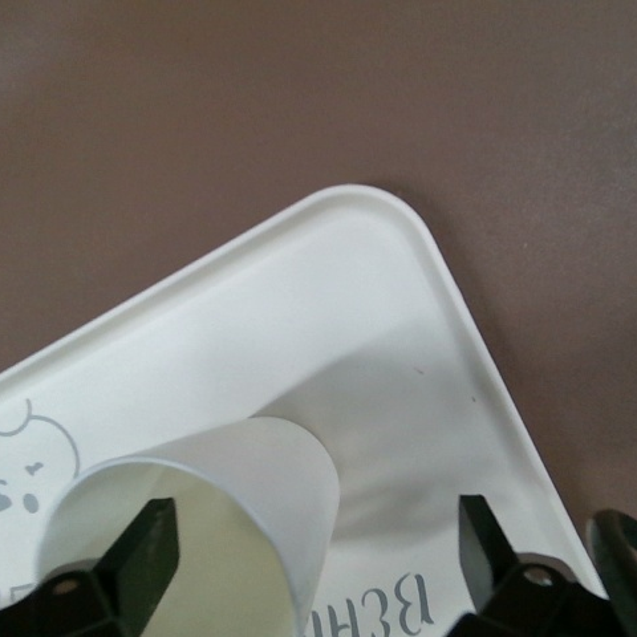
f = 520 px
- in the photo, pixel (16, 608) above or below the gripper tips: below
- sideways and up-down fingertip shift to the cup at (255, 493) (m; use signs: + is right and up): [-0.015, 0.017]
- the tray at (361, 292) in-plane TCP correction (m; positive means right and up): [0.015, 0.066]
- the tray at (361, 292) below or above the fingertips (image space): above
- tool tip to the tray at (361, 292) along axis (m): 0.043
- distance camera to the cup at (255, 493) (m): 0.137
